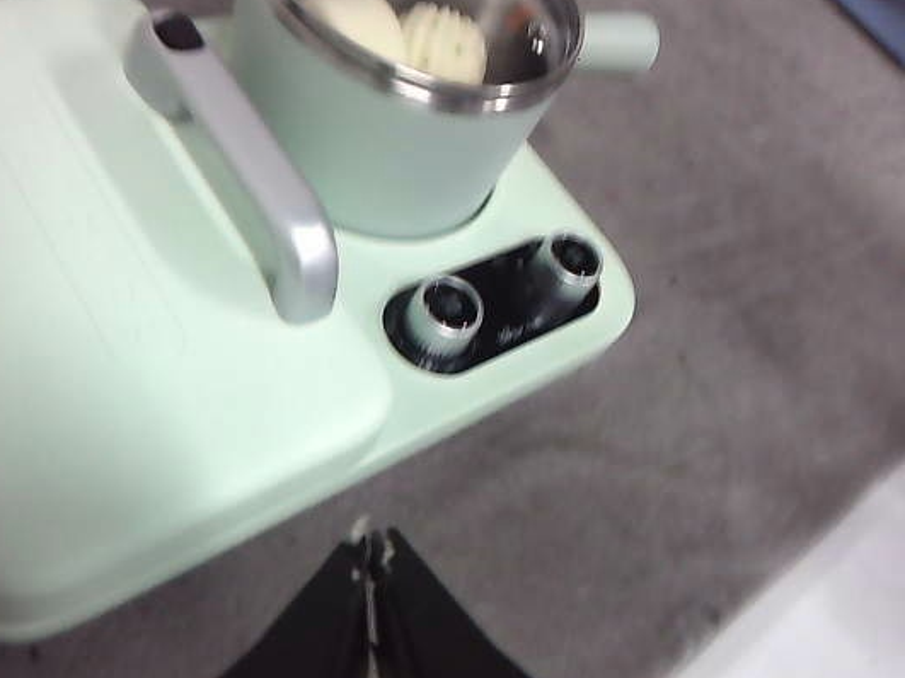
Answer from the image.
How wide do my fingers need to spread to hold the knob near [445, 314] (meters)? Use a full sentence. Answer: The width of the knob near [445, 314] is 0.033 m.
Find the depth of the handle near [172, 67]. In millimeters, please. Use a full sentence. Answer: The distance from the camera to the handle near [172, 67] is 299 mm.
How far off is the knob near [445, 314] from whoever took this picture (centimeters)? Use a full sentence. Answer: Seen from the camera, the knob near [445, 314] lies at a depth of 34.5 cm.
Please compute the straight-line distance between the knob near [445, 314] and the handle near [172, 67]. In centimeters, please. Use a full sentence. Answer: The segment joining the knob near [445, 314] and the handle near [172, 67] has a length of 15.0 cm.
